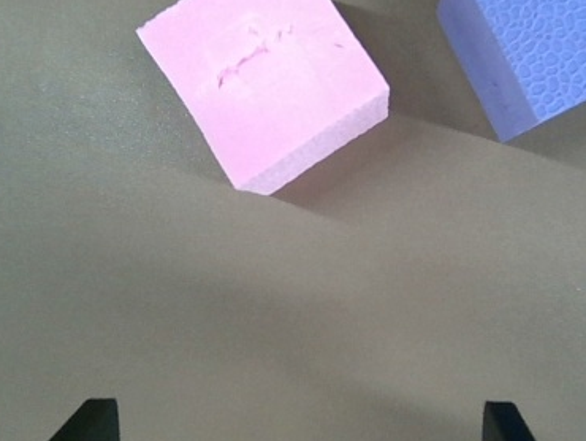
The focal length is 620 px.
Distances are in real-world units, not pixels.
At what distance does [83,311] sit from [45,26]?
12.5 cm

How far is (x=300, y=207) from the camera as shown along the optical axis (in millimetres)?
257

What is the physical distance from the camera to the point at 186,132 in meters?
0.263

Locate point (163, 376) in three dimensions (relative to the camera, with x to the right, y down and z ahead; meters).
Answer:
(-0.054, 0.066, 0.266)

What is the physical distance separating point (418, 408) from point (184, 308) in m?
0.106

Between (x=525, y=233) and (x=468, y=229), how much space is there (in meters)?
0.023

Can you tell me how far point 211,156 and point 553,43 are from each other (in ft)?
0.466

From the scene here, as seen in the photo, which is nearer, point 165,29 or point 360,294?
point 165,29

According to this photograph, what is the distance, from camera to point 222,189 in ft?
0.857

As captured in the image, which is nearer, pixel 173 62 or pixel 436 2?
pixel 173 62

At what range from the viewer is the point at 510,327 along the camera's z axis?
0.245 meters

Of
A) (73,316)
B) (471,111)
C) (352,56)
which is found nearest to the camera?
(352,56)

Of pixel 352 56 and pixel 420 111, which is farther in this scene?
pixel 420 111

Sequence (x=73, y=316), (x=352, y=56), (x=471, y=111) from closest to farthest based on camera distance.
(x=352, y=56), (x=471, y=111), (x=73, y=316)

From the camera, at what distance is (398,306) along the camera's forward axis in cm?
25.1

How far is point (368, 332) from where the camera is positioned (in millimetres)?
253

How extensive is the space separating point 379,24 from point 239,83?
82mm

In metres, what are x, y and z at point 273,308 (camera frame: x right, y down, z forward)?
(-0.008, 0.037, 0.259)

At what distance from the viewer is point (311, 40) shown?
0.195 meters

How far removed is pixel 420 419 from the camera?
251 mm

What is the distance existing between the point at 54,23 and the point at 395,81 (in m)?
0.150

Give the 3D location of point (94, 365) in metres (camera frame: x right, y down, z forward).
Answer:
(-0.084, 0.062, 0.270)

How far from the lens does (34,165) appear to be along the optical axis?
10.75 inches
